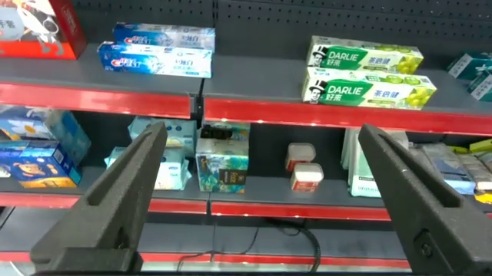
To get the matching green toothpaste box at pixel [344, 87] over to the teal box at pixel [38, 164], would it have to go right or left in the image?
left
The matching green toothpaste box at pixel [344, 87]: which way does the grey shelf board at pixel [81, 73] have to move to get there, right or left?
right
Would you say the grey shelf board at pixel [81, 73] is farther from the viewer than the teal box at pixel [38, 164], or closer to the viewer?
closer
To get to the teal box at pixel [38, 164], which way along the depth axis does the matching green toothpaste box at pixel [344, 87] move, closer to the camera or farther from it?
farther
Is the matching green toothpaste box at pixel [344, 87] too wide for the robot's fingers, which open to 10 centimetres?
No.
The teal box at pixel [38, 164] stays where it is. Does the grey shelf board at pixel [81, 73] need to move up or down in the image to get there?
down
